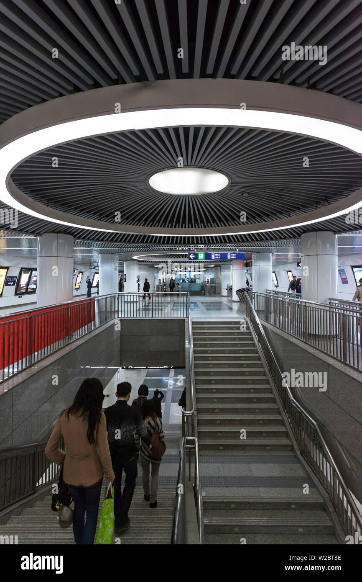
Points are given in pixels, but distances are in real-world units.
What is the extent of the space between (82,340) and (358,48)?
832 centimetres

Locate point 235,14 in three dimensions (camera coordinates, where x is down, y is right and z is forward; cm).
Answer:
(-250, 49, 288)

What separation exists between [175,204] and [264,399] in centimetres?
647

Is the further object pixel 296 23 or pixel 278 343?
pixel 278 343

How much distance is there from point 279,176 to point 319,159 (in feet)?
3.87

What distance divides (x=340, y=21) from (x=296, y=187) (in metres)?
5.06

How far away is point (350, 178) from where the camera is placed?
6.94 m

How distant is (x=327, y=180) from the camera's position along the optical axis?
23.5 feet

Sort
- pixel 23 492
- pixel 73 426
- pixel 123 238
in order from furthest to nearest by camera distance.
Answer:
1. pixel 123 238
2. pixel 23 492
3. pixel 73 426

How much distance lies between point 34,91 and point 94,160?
2.12 m

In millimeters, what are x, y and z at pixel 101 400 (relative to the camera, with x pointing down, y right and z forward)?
(1000, -726, 2902)

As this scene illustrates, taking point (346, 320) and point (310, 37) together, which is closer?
point (310, 37)

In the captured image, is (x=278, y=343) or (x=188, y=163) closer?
(x=188, y=163)

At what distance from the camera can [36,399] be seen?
18.4 feet

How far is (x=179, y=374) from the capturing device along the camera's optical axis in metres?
24.8

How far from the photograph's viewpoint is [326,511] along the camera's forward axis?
231 inches

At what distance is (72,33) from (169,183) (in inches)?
189

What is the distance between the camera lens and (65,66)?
11.2 ft

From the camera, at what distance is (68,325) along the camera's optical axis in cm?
845

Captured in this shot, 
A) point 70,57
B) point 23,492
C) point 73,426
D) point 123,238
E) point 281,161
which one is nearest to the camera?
point 73,426

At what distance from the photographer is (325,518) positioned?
5.70m

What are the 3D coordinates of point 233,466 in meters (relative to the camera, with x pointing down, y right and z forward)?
(4.01, 1.19, 7.29)

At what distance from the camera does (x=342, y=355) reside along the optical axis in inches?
249
